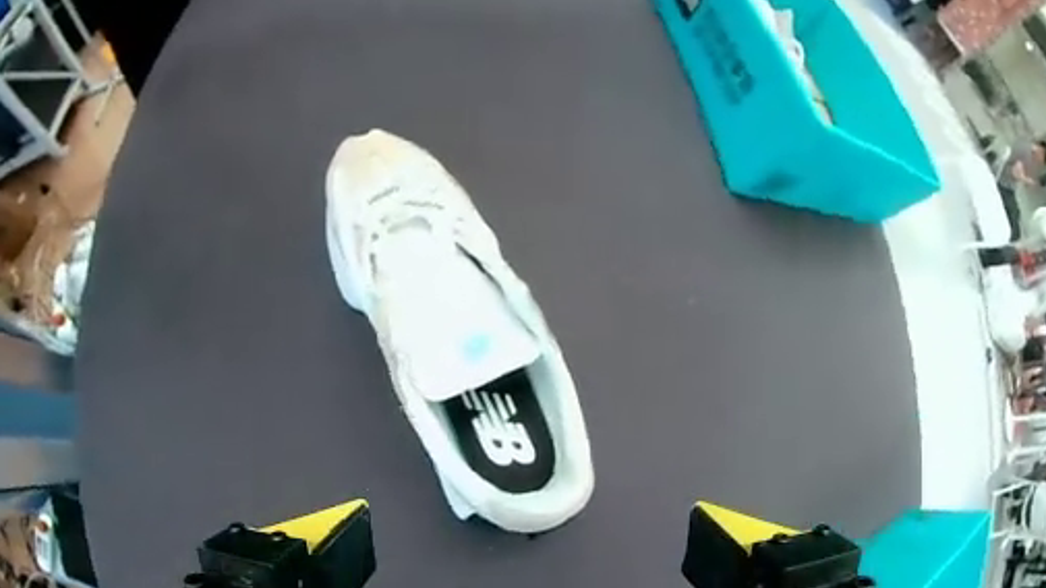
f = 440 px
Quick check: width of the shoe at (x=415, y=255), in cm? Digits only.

8.5

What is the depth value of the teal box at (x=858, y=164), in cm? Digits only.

31.6

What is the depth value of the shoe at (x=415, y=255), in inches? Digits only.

9.2

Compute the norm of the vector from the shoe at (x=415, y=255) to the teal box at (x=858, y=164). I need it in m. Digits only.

0.422

